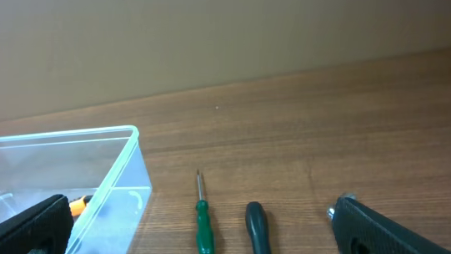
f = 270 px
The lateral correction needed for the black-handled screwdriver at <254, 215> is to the right.
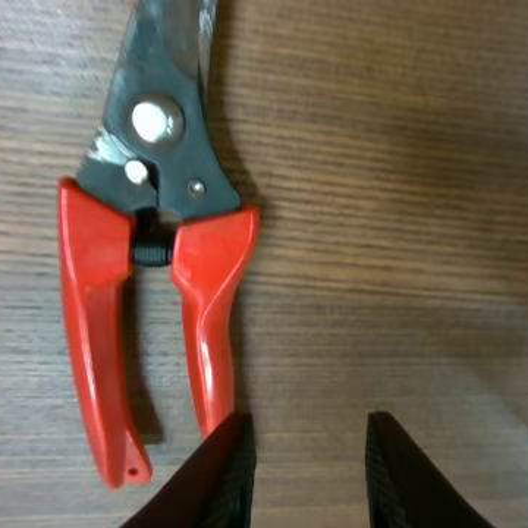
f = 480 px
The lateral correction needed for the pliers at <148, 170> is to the left.
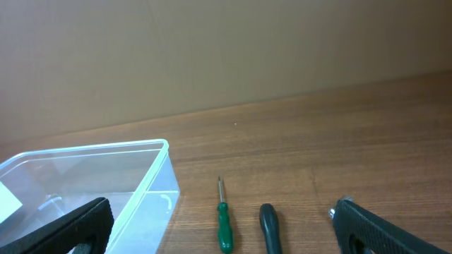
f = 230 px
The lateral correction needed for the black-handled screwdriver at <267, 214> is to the right.
